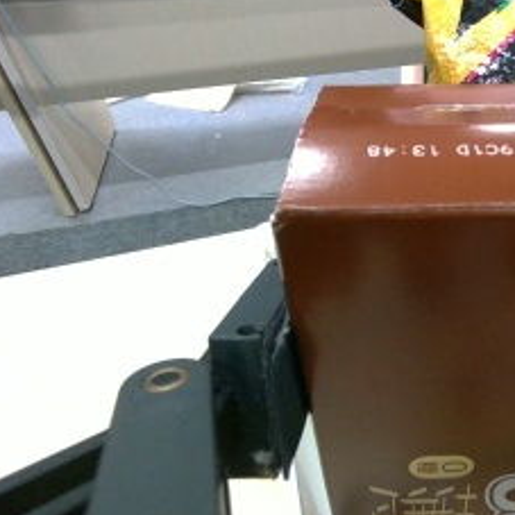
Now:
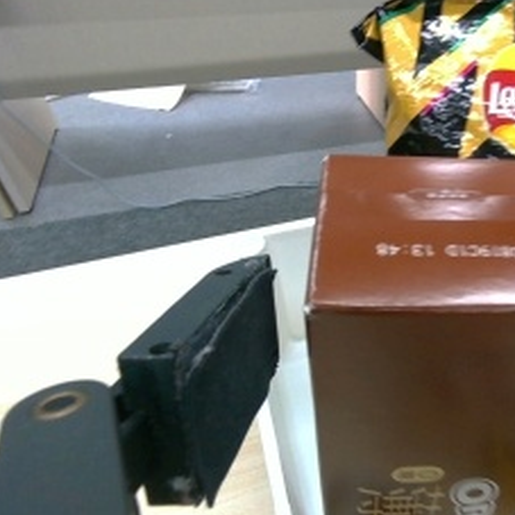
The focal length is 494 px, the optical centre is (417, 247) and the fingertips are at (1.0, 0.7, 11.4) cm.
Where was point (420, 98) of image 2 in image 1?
[464, 64]
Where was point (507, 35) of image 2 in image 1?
out of view
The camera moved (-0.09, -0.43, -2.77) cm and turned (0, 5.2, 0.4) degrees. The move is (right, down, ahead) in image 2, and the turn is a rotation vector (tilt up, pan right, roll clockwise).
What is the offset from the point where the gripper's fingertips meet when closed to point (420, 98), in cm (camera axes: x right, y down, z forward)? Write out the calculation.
In image 1: (464, 64)
Lens distortion: small
With the camera's turn undone = (464, 64) rotated by (0, -5.2, -0.4) degrees = (418, 65)
Parallax in y = 65 - 98 = -33 px
Pixels from centre = 65 - 247 = -182 px
Depth = (focal length * move down - pixels from centre * move ahead) / parallax = (494 * (-0.43) - (-182) * (-2.77)) / (-33) = (-212.42 - 504.14) / (-33) = -716.56 / (-33) = 21.7 cm
Right of the camera = (x - centre x) * depth / focal length = (420 - 417) * 21.7 / 494 = 0.1 cm
Down from the camera = (y - centre y) * depth / focal length = (98 - 247) * 21.7 / 494 = -6.5 cm
From the fingertips = (right, down, depth) - fingertips = (0.1, -6.5, 21.7) - (1.0, 0.7, 11.4) = (-0.9, -7.2, 10.3) cm
If I closed now, would that point be between the fingertips? no
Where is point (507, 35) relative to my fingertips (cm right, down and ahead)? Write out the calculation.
In image 1: out of view, so can't triangulate
Estimated depth ≈ 22.2 cm
Right of the camera = (x - centre x) * depth / focal length = (507 - 417) * 22.2 / 494 = 4.0 cm
Down from the camera = (y - centre y) * depth / focal length = (35 - 247) * 22.2 / 494 = -9.5 cm
From the fingertips = (right, down, depth) - fingertips = (4.0, -9.5, 22.2) - (1.0, 0.7, 11.4) = (3.0, -10.2, 10.8) cm
If I closed now, would that point be between the fingertips? no
